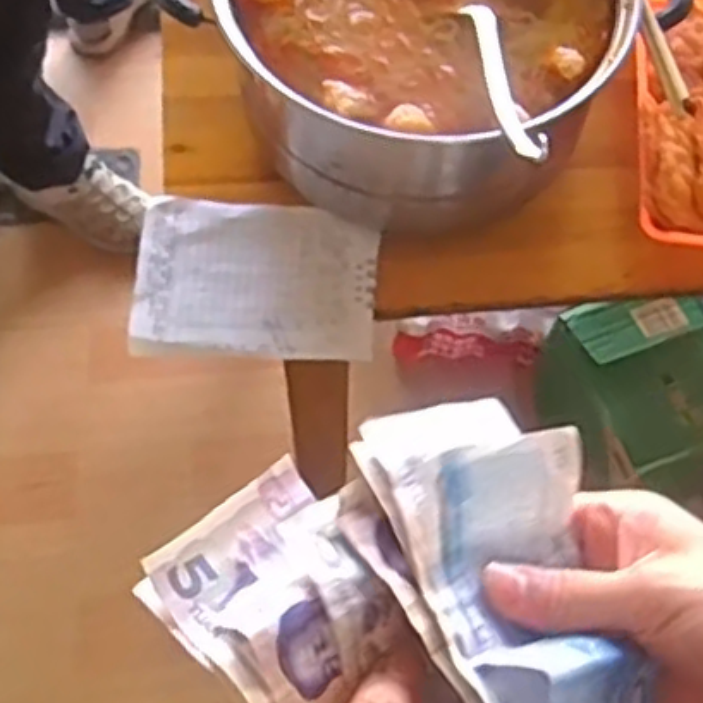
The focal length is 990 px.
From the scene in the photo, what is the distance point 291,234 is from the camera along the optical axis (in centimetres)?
75.6

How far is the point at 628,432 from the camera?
1.152m

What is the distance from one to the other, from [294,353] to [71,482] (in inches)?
33.80

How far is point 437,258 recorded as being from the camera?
73.9cm

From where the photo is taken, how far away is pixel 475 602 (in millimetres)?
342

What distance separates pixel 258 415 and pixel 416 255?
0.674 metres

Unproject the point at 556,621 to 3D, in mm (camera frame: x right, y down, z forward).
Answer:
(69, 89, 338)

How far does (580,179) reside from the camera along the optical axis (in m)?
0.778

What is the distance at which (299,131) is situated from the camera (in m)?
0.680

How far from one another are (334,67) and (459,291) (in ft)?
0.624

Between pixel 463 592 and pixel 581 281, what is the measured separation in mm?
441

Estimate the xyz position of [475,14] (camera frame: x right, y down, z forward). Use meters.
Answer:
(0.088, -0.238, 0.676)

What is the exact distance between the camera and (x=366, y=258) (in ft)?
2.446

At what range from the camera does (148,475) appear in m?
1.530

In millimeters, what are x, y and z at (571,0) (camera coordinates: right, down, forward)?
(161, -256, 694)

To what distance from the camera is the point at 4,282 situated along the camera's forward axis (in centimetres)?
155.5
